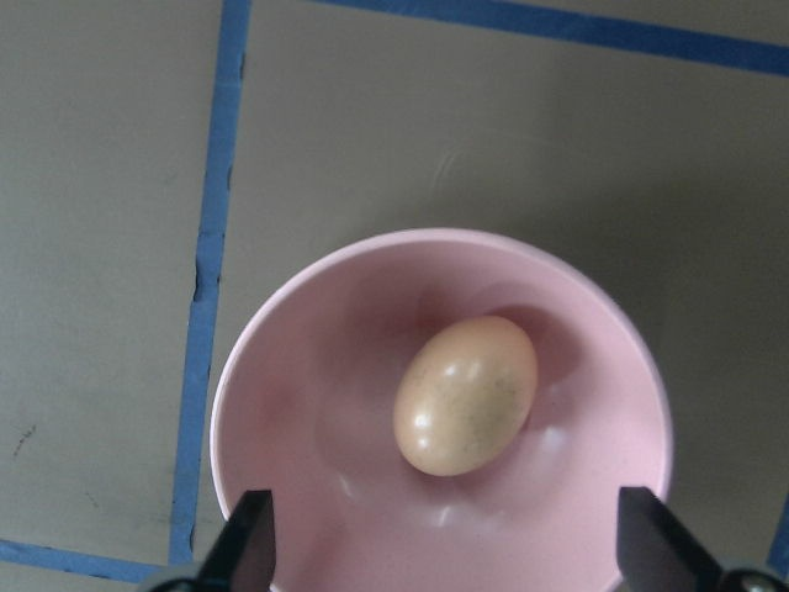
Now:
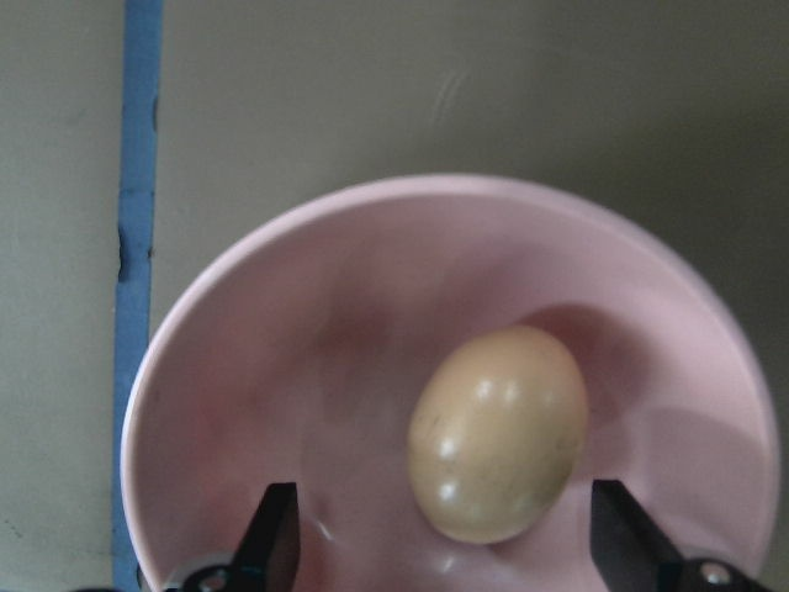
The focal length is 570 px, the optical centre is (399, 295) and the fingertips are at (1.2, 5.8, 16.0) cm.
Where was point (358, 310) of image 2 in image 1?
[371, 319]
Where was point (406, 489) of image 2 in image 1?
[393, 438]
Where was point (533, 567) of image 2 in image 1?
[490, 500]
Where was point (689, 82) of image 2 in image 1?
[627, 162]
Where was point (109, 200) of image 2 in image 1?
[190, 239]
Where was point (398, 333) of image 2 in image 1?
[396, 332]
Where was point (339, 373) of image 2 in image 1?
[354, 366]
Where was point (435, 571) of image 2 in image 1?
[416, 505]
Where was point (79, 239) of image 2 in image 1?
[165, 269]
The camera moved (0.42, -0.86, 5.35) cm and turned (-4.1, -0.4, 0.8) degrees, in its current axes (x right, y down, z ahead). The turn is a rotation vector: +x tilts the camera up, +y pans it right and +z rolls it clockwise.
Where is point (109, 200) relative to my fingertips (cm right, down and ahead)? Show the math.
Match in image 1: (190, 239)
Lens distortion: small
Corrected for the turn = (190, 239) rotated by (4.1, 0.4, -0.8) degrees = (191, 201)
Parallax in x = 191 − 109 = 82 px
Pixels from centre = 191 − 399 = -208 px
Depth = (focal length × move right − pixels from centre × move ahead) ÷ parallax = (570 × 0.42 − (-208) × 5.35) ÷ 82 = (239.4 − (-1112.8)) ÷ 82 = 1352.2 ÷ 82 = 16.5 cm
Right of the camera = (x − centre x) × depth ÷ focal length = (109 − 399) × 16.5 ÷ 570 = -8.4 cm
Down from the camera = (y − centre y) × depth ÷ focal length = (200 − 295) × 16.5 ÷ 570 = -2.8 cm
From the fingertips = (right, down, depth) − fingertips = (-8.4, -2.8, 16.5) − (1.2, 5.8, 16.0) = (-9.6, -8.6, 0.5) cm
Would the fingertips close on that exact spot? no
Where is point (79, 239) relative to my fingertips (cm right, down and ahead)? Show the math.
Match in image 1: (165, 269)
Lens distortion: small
Corrected for the turn = (165, 269) rotated by (4.1, 0.4, -0.8) degrees = (168, 231)
Parallax in x = 168 − 79 = 89 px
Pixels from centre = 168 − 399 = -231 px
Depth = (focal length × move right − pixels from centre × move ahead) ÷ parallax = (570 × 0.42 − (-231) × 5.35) ÷ 89 = (239.4 − (-1235.85)) ÷ 89 = 1475.25 ÷ 89 = 16.6 cm
Right of the camera = (x − centre x) × depth ÷ focal length = (79 − 399) × 16.6 ÷ 570 = -9.3 cm
Down from the camera = (y − centre y) × depth ÷ focal length = (239 − 295) × 16.6 ÷ 570 = -1.6 cm
From the fingertips = (right, down, depth) − fingertips = (-9.3, -1.6, 16.6) − (1.2, 5.8, 16.0) = (-10.5, -7.4, 0.6) cm
Would the fingertips close on that exact spot? no
